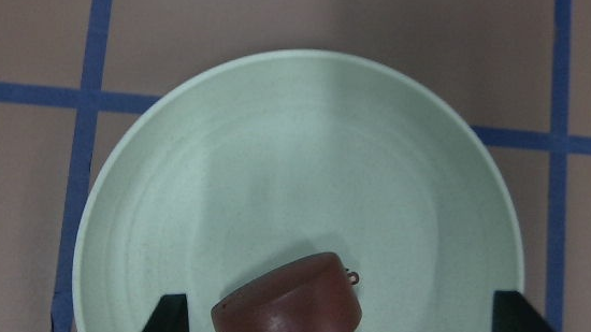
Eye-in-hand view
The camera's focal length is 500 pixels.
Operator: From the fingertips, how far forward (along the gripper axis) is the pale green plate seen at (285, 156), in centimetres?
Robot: 8.6
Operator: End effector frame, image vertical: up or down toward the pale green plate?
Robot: up
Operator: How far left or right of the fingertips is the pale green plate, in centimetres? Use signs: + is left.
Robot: 1.9
